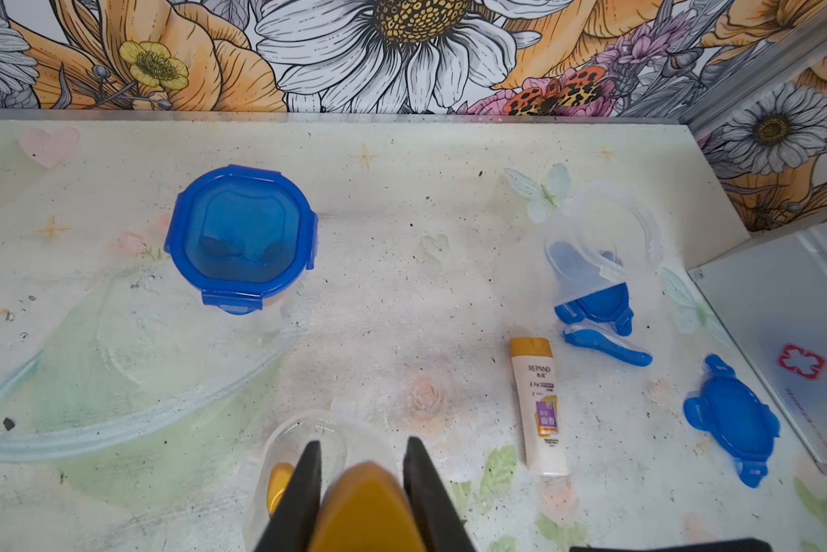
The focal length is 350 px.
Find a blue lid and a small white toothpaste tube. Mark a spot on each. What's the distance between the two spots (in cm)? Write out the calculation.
Blue lid: pixel (241, 233), depth ≈ 21.2 cm
Small white toothpaste tube: pixel (530, 350), depth ≈ 35.9 cm
Difference in the image plane ≈ 26.5 cm
Depth difference = 35.9 − 21.2 = 14.7 cm
Distance = √(difference in the image plane² + depth difference²) = √(26.5² + 14.7²) = 30.3 cm
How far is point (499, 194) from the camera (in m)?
0.46
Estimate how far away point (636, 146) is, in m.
0.55
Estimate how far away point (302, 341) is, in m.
0.34
